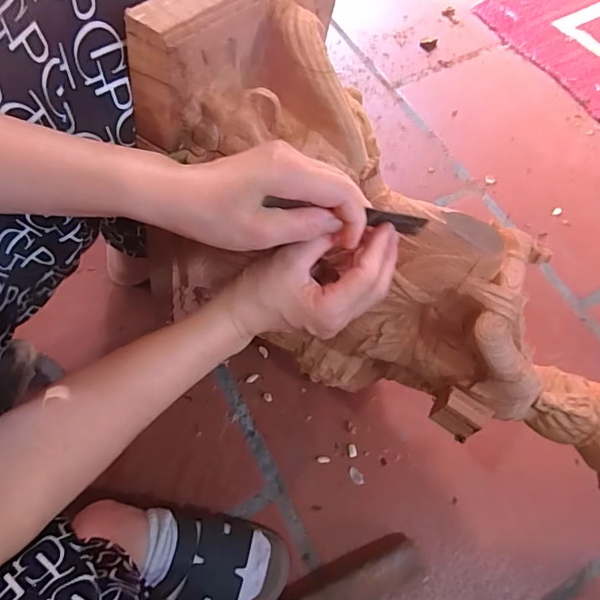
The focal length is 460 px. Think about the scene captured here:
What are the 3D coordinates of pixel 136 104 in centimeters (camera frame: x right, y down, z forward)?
(-11.7, -14.0, 32.0)

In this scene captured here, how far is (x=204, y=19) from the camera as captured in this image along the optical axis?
11.22 inches

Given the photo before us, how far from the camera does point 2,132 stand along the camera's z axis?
0.26m

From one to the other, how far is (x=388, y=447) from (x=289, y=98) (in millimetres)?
452

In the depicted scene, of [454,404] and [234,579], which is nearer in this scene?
[454,404]

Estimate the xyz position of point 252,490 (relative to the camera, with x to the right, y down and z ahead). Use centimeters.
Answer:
(-6.1, 23.5, 58.4)

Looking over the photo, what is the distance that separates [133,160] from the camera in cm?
27.3

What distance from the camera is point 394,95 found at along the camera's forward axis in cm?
86.8

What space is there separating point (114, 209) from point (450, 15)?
3.230ft

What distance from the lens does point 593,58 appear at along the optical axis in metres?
0.93

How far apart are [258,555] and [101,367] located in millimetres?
324

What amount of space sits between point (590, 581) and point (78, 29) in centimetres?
74.7

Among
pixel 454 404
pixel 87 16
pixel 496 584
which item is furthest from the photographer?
pixel 496 584

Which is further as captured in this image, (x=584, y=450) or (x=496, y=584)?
(x=496, y=584)

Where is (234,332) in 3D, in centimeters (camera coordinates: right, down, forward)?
(-4.7, 2.2, 32.5)

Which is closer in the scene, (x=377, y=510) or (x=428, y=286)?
(x=428, y=286)

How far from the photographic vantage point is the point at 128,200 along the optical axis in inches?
10.48

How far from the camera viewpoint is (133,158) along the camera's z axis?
0.27 metres

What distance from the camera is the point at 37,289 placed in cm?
42.4

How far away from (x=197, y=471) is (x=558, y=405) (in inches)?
16.29

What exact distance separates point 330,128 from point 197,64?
4.10 inches

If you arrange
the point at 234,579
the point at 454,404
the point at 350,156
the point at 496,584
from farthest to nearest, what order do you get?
the point at 496,584 > the point at 234,579 > the point at 454,404 > the point at 350,156

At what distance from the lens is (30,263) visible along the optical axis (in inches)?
15.53
